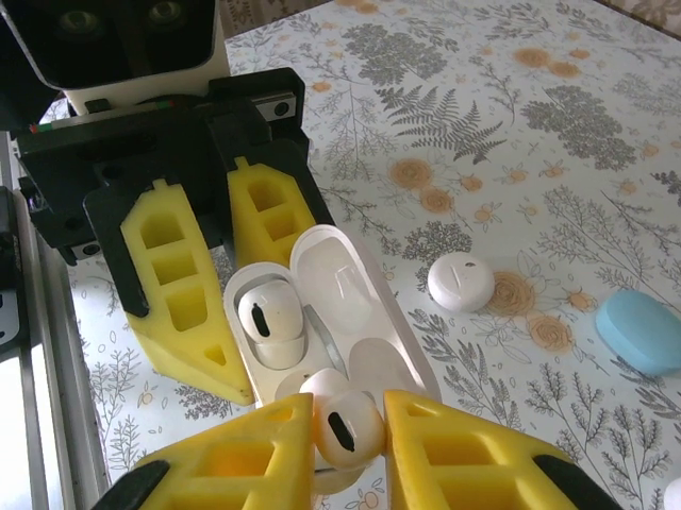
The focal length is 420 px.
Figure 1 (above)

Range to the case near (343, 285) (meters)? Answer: 0.10
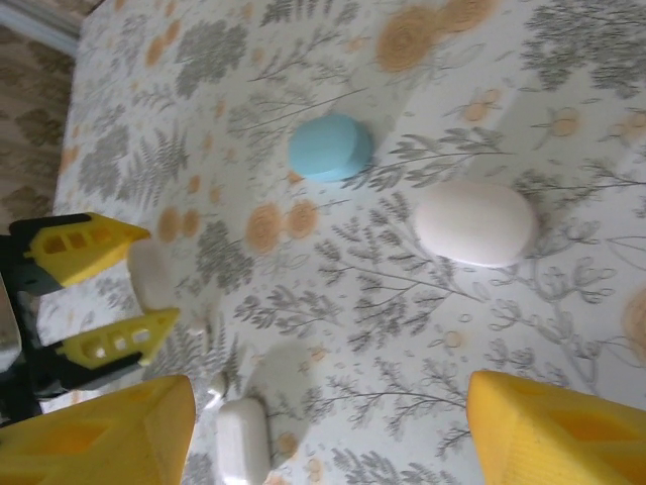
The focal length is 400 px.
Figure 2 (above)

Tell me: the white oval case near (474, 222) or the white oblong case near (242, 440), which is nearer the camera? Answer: white oval case
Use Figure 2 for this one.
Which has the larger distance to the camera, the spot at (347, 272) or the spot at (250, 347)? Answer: spot at (250, 347)
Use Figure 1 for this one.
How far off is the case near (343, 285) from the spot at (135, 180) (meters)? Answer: 0.07
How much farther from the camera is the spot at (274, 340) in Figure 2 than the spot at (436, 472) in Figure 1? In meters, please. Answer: 0.24
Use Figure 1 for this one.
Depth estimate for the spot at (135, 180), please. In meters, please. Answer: 0.12
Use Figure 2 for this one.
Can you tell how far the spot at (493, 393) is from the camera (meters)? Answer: 0.08
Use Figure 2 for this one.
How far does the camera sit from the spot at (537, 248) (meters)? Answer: 0.20
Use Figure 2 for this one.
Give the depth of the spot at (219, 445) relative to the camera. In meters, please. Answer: 0.29
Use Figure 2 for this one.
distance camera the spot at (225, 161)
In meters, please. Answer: 0.37
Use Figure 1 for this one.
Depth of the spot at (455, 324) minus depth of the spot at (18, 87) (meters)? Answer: 0.12
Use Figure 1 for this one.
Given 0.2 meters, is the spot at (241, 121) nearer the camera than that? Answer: yes
